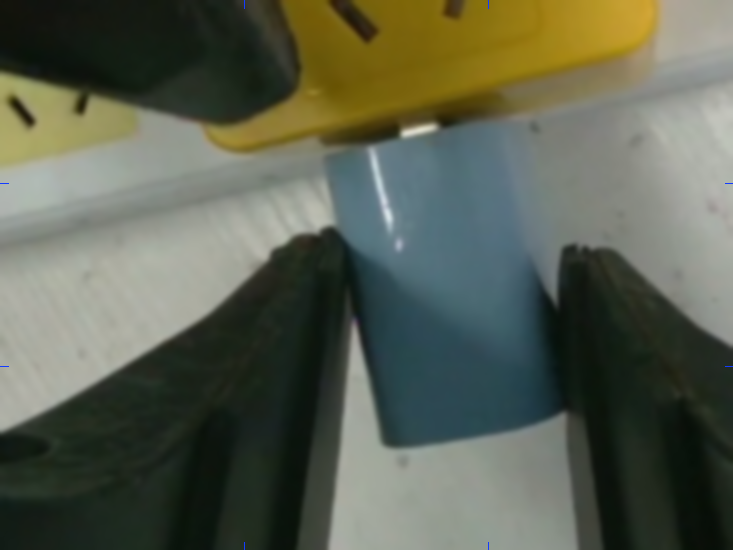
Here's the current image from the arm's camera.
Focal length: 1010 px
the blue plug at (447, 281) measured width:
2.5 cm.
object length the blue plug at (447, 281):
4.1 cm.
